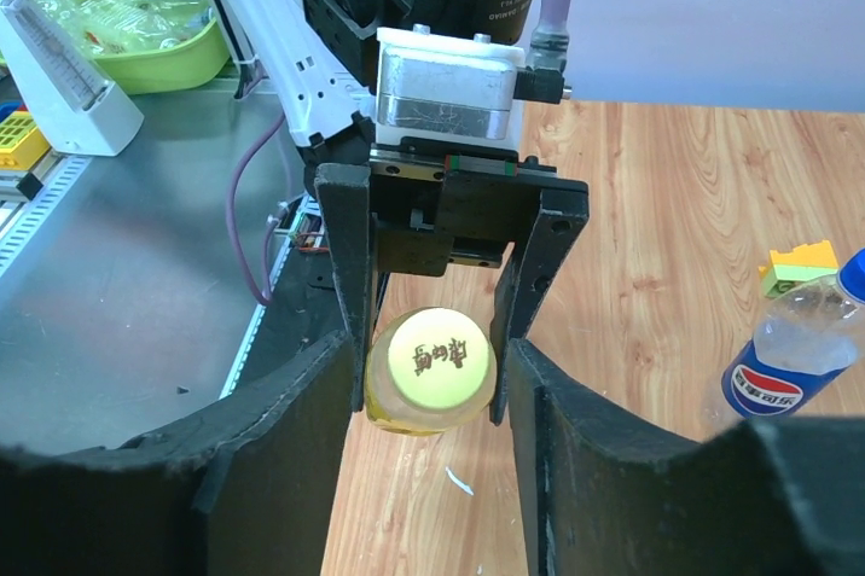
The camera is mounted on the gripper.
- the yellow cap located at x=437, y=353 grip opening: 2.9 cm
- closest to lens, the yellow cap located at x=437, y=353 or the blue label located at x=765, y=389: The yellow cap
